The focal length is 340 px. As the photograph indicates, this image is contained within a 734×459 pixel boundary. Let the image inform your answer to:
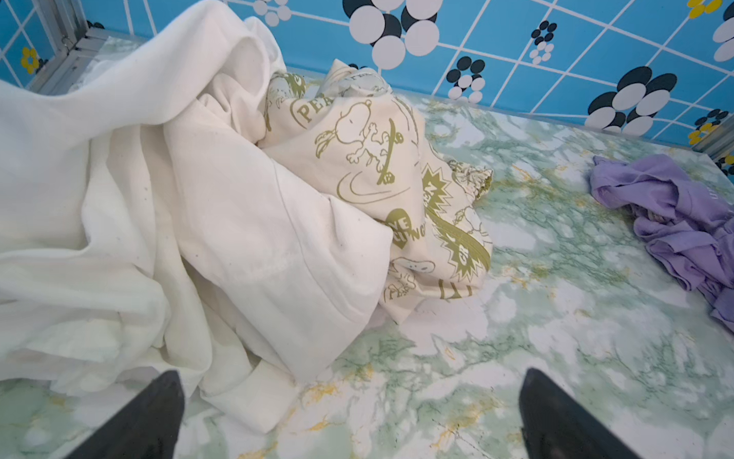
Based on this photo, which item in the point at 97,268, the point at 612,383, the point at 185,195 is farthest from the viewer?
the point at 612,383

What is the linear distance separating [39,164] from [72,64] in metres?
0.403

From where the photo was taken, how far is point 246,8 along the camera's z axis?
1.563ft

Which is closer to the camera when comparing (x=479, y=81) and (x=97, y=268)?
(x=97, y=268)

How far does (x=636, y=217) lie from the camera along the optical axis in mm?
549

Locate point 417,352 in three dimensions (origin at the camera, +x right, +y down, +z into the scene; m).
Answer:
(0.048, 0.107, 0.347)

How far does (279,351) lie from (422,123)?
0.210 meters

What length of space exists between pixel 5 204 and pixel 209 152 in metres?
0.105

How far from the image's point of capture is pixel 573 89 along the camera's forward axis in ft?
2.090

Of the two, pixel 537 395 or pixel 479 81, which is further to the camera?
pixel 479 81

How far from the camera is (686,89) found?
65.8 centimetres

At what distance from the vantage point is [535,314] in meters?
0.409

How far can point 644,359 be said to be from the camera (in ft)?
1.367

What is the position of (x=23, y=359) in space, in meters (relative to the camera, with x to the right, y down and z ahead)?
(-0.218, 0.076, 0.214)

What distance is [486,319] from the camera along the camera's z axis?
1.271 feet

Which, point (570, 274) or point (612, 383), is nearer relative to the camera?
point (612, 383)

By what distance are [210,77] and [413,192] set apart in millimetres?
162

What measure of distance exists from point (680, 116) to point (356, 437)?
84.0 cm

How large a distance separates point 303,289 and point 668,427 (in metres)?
0.396

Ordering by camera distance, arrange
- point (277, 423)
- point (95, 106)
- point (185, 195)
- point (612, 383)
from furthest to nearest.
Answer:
point (612, 383) > point (277, 423) > point (185, 195) > point (95, 106)

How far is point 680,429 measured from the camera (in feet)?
1.257

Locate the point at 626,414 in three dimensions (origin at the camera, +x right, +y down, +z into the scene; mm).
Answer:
(254, 168, 376)

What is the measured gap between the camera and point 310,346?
0.825ft
